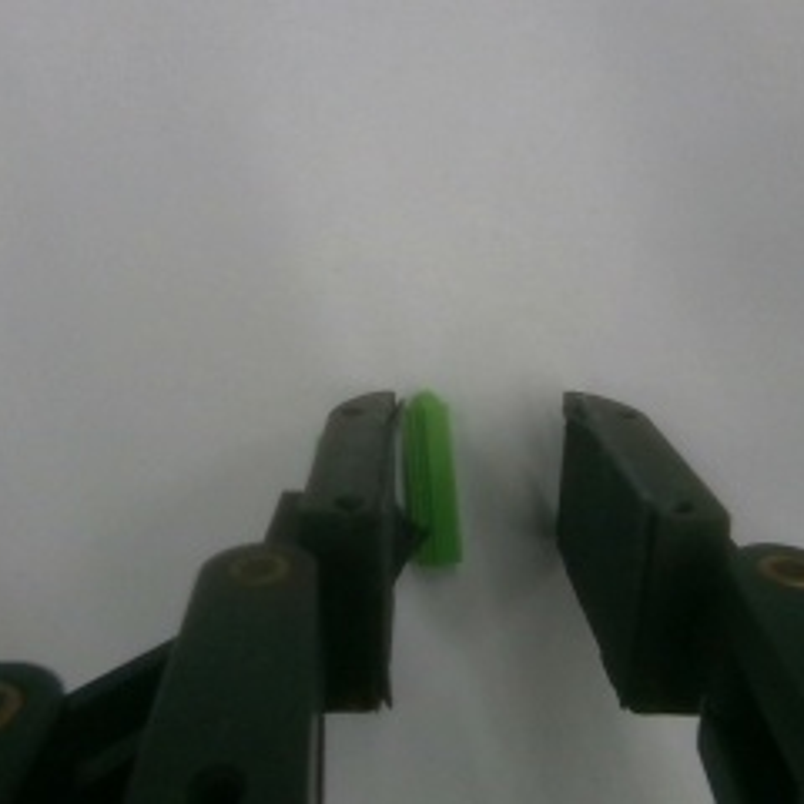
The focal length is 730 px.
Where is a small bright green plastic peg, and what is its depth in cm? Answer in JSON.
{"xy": [430, 480], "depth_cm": 9.8}
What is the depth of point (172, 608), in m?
0.113
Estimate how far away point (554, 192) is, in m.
0.115
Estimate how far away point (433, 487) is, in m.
0.098
